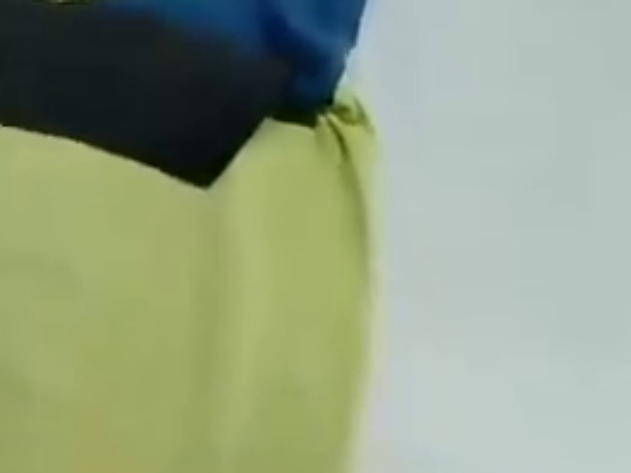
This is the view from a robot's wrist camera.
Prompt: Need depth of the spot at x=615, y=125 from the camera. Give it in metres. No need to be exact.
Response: 0.26 m

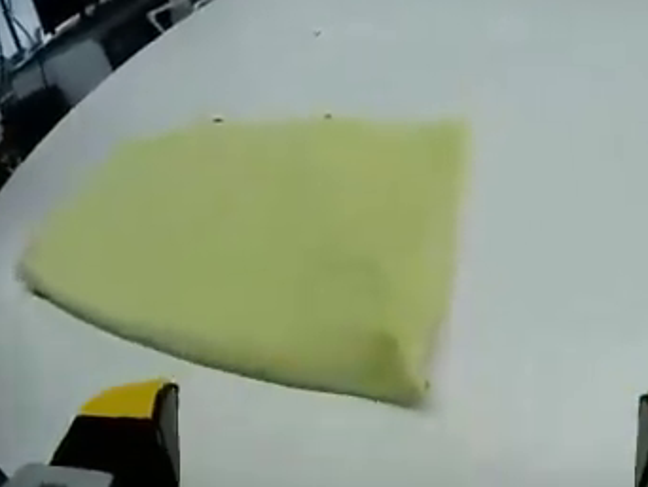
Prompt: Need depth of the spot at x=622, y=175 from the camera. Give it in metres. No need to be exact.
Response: 0.21 m

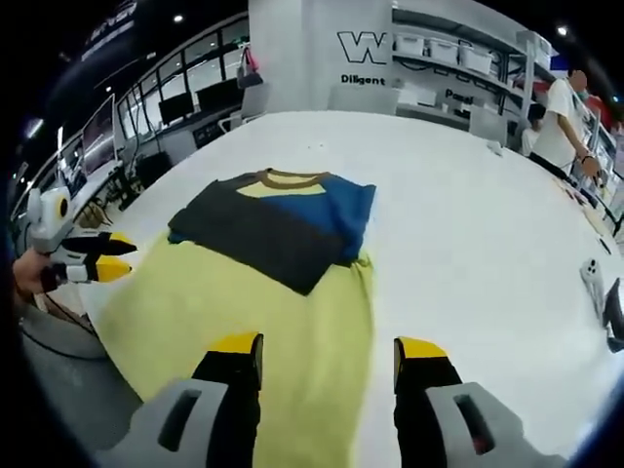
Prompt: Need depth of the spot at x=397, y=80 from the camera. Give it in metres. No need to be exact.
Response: 1.56 m

